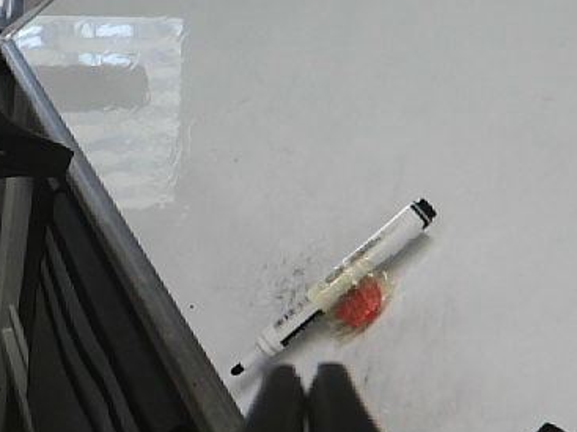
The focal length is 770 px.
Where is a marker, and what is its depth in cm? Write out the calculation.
Position in the image: (418, 214)
Edges: (232, 374), (429, 205)
Apparent size = √((429 - 232)² + (374 - 205)²) = 260 px
True size ≈ 14.3 cm
Depth = focal length · true size / apparent size = 770 · 14.3 / 260 = 42.4 cm
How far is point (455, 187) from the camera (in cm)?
43.2
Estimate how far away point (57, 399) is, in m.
0.826
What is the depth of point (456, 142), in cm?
45.3
